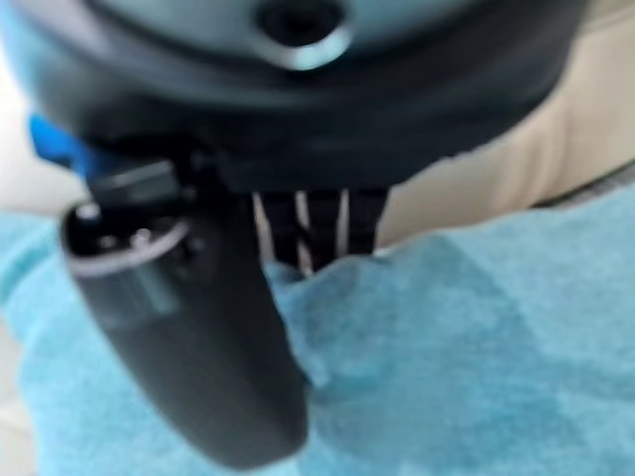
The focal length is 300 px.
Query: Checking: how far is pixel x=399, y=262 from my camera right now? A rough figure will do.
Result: 13 cm
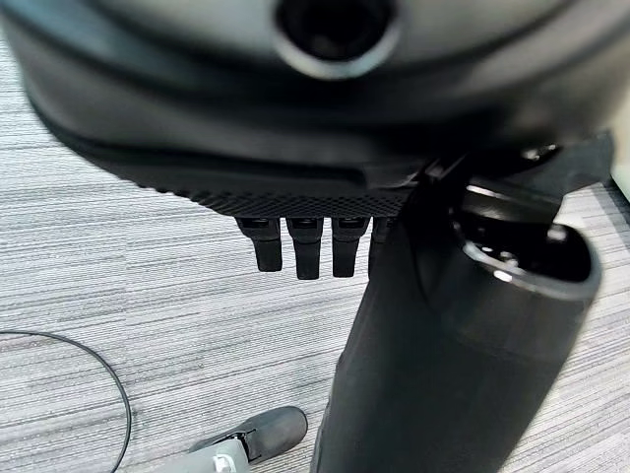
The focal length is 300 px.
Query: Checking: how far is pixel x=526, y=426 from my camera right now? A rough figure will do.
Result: 7 cm
